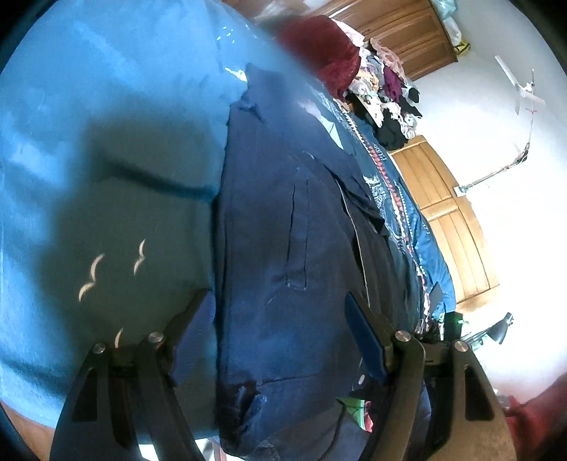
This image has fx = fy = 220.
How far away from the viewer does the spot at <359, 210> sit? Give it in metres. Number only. 0.438
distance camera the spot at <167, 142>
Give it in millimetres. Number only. 115
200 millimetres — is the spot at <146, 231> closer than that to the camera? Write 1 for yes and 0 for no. 1
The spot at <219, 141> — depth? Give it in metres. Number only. 0.161
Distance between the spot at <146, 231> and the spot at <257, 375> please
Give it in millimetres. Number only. 104
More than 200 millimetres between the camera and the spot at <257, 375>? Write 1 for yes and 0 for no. 0
